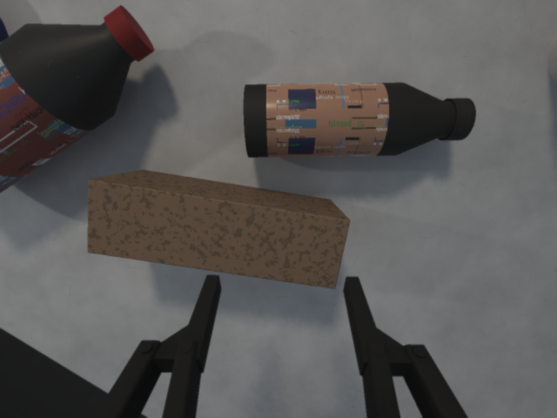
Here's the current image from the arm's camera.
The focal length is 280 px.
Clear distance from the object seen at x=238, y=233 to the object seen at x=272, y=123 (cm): 2.6
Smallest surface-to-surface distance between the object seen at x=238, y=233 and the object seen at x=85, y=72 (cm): 3.8
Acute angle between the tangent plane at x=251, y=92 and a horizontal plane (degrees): 44
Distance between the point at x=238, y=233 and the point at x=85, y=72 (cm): 13.9
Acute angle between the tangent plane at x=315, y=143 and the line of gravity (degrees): 51
